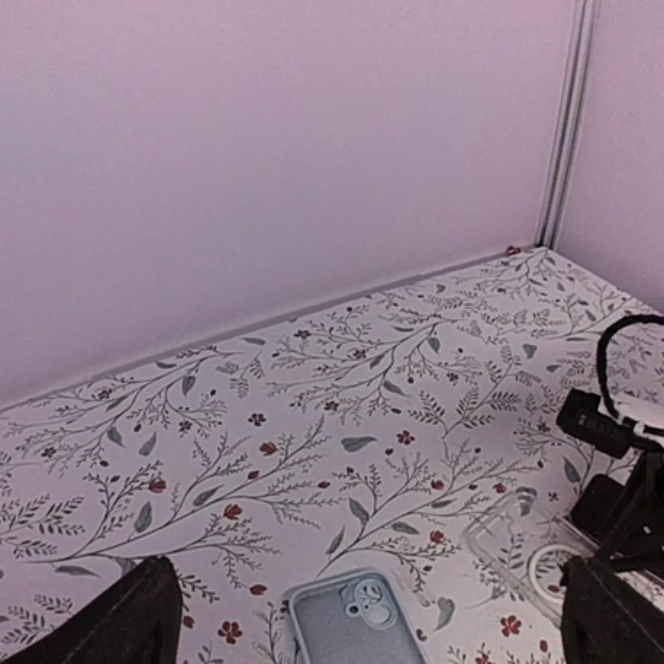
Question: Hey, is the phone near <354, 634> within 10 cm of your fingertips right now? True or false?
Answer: false

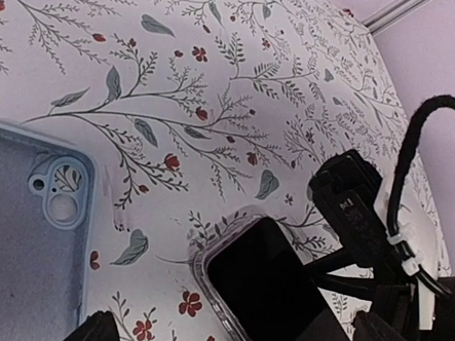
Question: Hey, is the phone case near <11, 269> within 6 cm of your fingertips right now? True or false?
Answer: false

